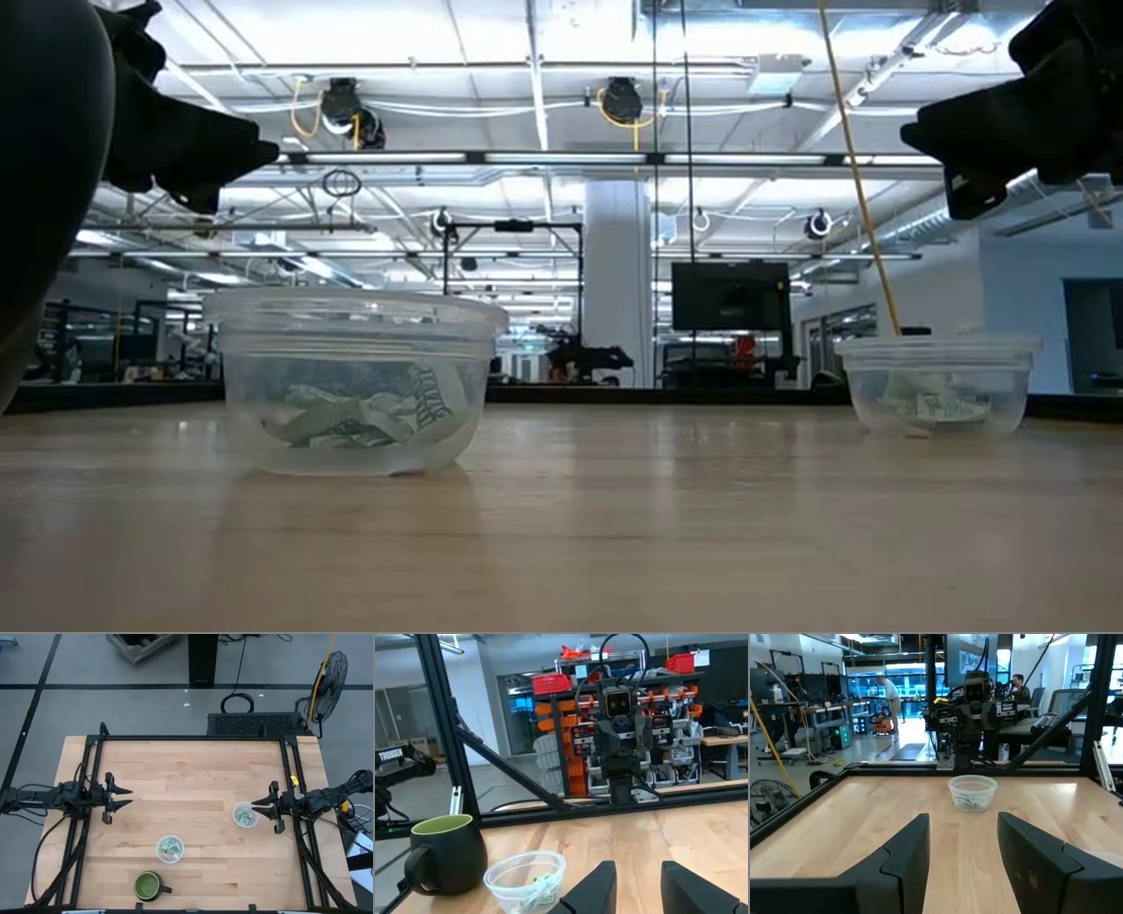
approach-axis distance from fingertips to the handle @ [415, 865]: 271mm.
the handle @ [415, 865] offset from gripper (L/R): 254mm to the left.
